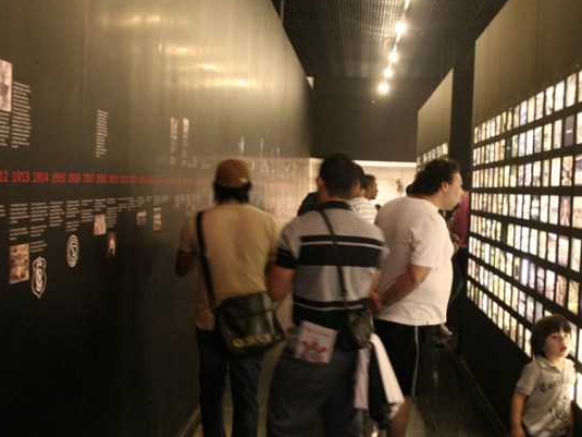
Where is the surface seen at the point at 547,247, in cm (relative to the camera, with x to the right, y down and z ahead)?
(155, 18, 430)

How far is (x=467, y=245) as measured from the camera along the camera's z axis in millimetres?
7947

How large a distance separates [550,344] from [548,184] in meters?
1.23

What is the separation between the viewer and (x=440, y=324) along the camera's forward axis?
14.1 feet

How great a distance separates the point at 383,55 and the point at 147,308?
519 inches

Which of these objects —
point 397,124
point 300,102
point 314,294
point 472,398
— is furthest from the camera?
point 397,124

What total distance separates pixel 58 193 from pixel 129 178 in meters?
0.94

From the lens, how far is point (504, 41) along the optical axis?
5983 millimetres

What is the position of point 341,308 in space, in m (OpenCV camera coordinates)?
(0.22, 0.40, 3.20)

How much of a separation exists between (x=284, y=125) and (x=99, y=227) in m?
9.28

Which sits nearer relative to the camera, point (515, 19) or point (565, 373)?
point (565, 373)

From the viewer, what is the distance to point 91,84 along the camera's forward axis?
3090mm

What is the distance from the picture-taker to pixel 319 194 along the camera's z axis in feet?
11.3

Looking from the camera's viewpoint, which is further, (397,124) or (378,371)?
(397,124)

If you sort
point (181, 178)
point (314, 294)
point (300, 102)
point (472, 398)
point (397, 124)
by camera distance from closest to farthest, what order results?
point (314, 294)
point (181, 178)
point (472, 398)
point (300, 102)
point (397, 124)

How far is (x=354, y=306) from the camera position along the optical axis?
3.22 meters

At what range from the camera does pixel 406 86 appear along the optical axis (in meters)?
20.2

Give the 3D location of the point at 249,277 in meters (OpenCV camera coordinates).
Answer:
(-0.21, 0.30, 3.79)

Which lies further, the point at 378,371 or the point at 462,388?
the point at 462,388

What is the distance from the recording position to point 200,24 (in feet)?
16.9

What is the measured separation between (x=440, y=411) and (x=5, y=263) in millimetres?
4307

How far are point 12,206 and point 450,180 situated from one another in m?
2.67

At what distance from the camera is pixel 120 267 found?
141 inches
